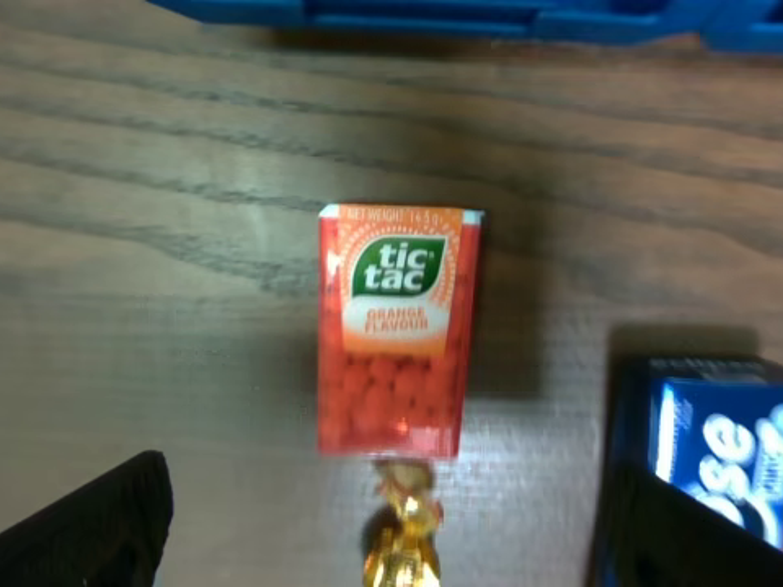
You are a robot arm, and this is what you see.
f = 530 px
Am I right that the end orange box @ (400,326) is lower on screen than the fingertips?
No.

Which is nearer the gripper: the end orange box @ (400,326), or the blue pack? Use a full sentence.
The fingertips lie closer to one of the end orange box and the blue pack: the end orange box.

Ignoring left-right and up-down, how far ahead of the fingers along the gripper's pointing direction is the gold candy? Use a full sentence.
The axial distance from the jaws to the gold candy is 1.3 in.

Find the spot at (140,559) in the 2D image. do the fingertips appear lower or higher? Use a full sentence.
The fingertips are higher in the 2D image.

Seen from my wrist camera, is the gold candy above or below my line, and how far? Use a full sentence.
In the tool frame, the up-or-down offset from the tool line to the gold candy is 2.0 in down.

